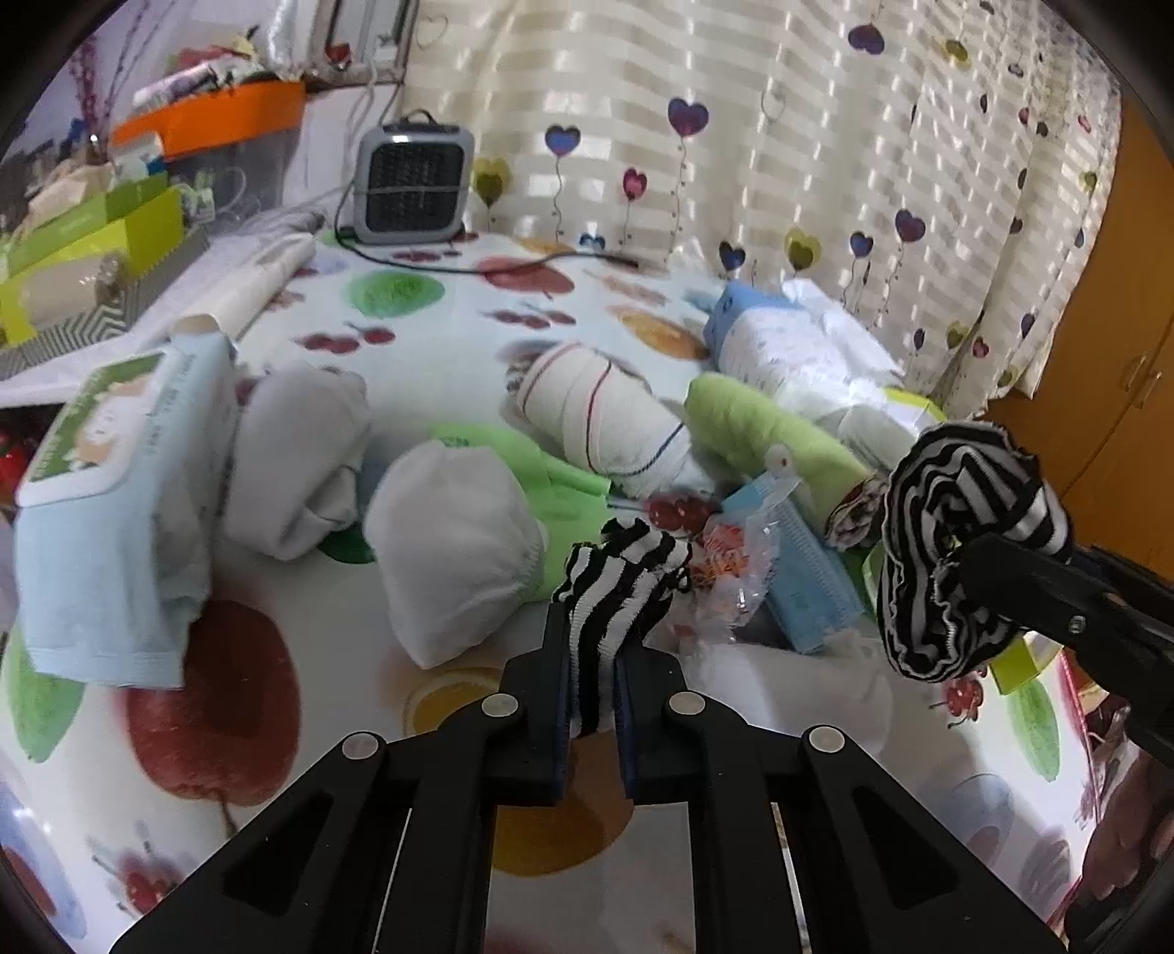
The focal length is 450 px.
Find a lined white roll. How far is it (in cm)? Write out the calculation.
Location: (602, 412)
Edges: (586, 471), (645, 381)
Span in pixels = √((645 − 586)² + (471 − 381)²) = 108 px
Actual span ≈ 5.0 cm
Distance from the camera = focal length × actual span / span in pixels = 450 × 5.0 / 108 = 20.8 cm
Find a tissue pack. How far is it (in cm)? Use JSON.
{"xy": [793, 346], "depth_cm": 24.8}
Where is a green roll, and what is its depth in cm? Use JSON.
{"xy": [764, 434], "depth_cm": 19.3}
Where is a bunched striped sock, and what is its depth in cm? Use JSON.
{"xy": [947, 514], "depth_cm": 10.1}
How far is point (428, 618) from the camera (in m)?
0.120
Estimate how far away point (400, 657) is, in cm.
14.1
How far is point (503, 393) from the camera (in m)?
0.250
